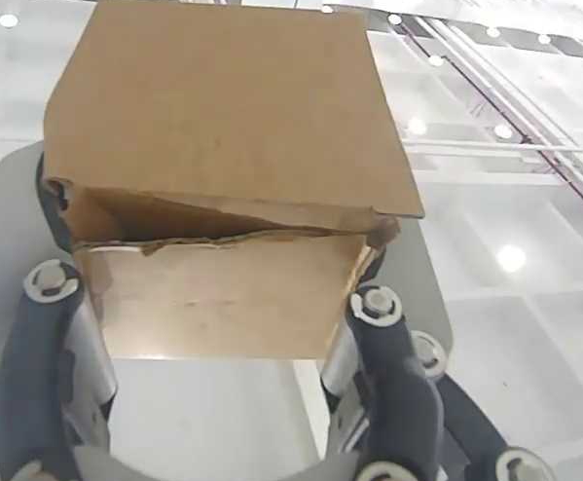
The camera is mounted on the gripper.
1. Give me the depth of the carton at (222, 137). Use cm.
The carton at (222, 137) sits 10.2 centimeters from the camera.
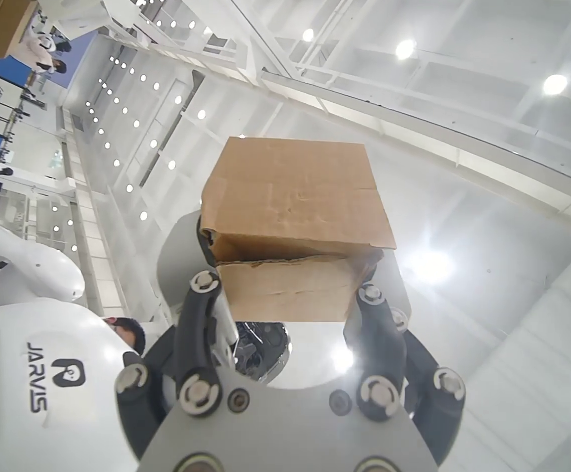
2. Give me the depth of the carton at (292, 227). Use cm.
The carton at (292, 227) sits 9.6 centimeters from the camera.
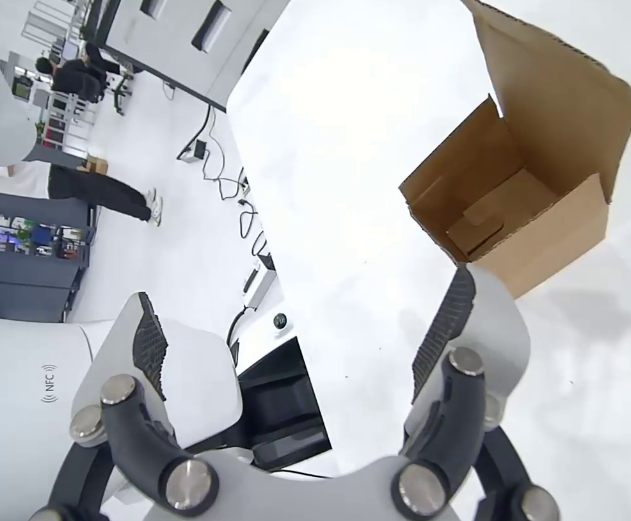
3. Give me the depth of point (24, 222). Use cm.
Point (24, 222) sits 355.3 centimeters from the camera.
